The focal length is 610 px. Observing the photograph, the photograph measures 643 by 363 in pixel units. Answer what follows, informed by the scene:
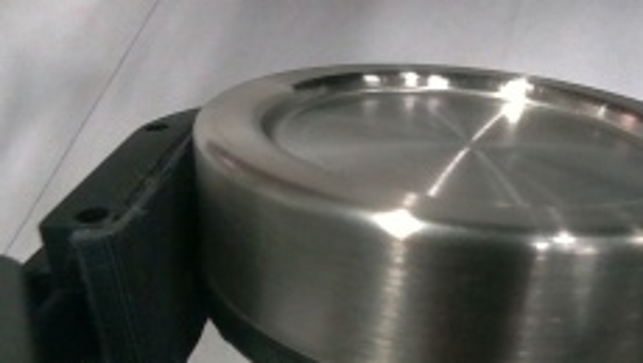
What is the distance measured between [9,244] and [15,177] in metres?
0.02

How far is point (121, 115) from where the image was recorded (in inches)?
6.01

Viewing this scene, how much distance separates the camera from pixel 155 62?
0.16 metres

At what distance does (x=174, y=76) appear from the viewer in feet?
0.51

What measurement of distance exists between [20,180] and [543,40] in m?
0.12

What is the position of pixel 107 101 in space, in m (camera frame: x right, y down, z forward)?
(-0.050, -0.019, 0.156)

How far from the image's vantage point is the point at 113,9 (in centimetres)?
17.2

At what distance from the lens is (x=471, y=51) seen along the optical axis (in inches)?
5.64

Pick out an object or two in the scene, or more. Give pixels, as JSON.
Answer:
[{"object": "lid", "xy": [457, 238]}]

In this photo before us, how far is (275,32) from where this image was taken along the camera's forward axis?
157 millimetres

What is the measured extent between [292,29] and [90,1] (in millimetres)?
58

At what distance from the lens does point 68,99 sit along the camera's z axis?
0.520 ft

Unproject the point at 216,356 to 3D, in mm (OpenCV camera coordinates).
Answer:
(-19, 32, 114)

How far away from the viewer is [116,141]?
149mm
